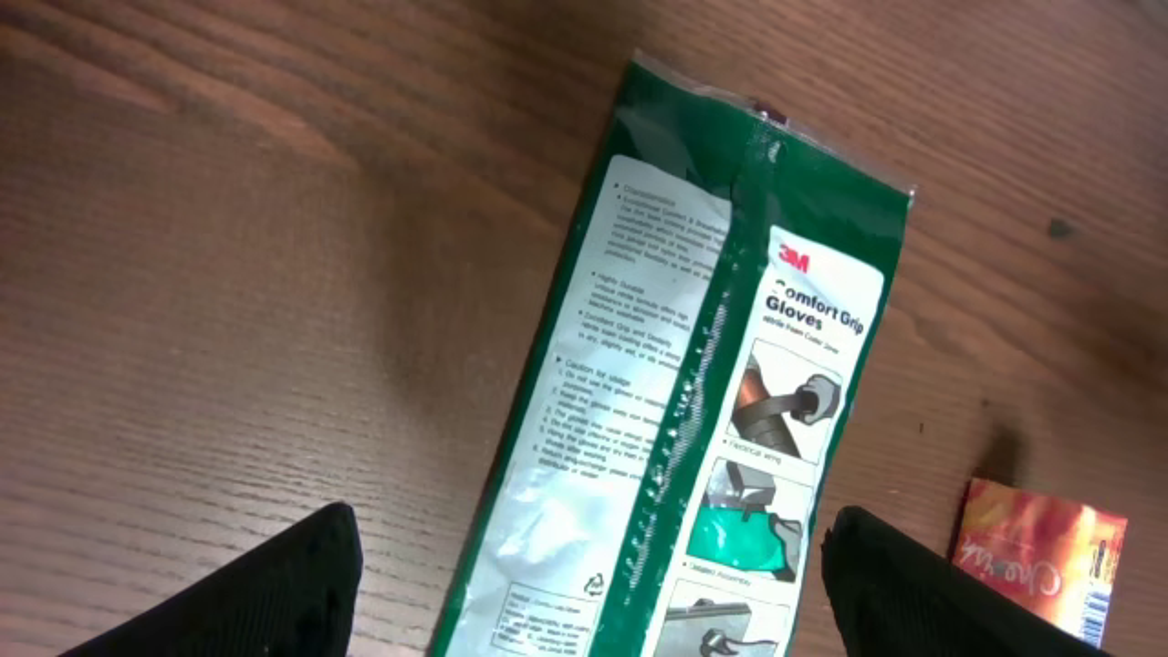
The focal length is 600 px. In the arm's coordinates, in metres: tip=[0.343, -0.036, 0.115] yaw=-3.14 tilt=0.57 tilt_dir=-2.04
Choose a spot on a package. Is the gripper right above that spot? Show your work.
Package: at (634, 555)
Spot straight below the gripper: (487, 438)
Gap right in the picture ≈ 0.052 m
Gap up in the picture ≈ -0.042 m
Picture right, in the arm's axes = (cos(yaw), sin(yaw)) = (cos(-3.14), sin(-3.14)) = (-1.000, -0.002)
Picture up, in the arm's axes = (-sin(yaw), cos(yaw)) = (0.002, -1.000)
Move = gap right * picture right + gap up * picture up = 0.052 * (-1.000, -0.002) + (-0.042) * (0.002, -1.000) = (-0.052, 0.042) m
Goal = tip + move = (0.343, -0.036) + (-0.052, 0.042) = (0.291, 0.006) m
Distance to move = sqrt((-0.052)^2 + 0.042^2) = 0.067 m
Lined up (within 0.02 m)? 0.067 >= 0.02, so no
